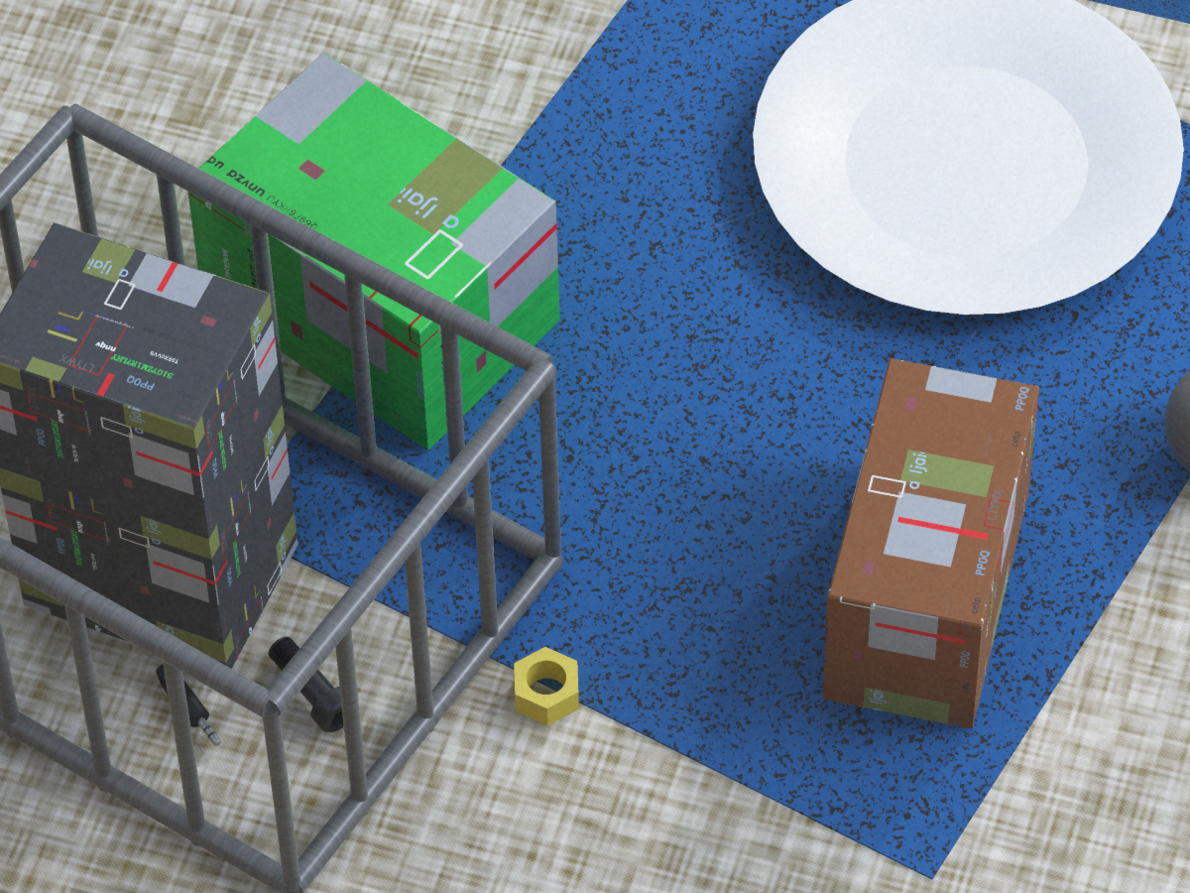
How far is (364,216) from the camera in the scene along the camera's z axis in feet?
6.876

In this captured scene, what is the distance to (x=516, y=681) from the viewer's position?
2050 millimetres

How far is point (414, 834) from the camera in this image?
202.7 cm

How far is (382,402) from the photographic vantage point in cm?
212.9

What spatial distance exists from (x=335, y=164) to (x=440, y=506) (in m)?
0.226

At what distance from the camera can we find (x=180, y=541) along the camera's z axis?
6.547ft

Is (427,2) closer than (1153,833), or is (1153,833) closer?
(1153,833)

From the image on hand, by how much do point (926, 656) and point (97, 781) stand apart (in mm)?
336

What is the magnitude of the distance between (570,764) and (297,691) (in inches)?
7.19

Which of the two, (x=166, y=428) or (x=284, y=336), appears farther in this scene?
(x=284, y=336)

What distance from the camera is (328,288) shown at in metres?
2.089

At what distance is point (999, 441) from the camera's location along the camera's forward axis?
2.036 meters

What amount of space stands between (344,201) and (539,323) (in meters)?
0.108

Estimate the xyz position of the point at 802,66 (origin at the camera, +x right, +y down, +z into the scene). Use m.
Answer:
(0.091, -0.167, 2.227)

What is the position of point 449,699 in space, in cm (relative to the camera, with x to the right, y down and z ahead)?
(-5.9, 10.2, 205.0)

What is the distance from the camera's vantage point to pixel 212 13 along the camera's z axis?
2271mm
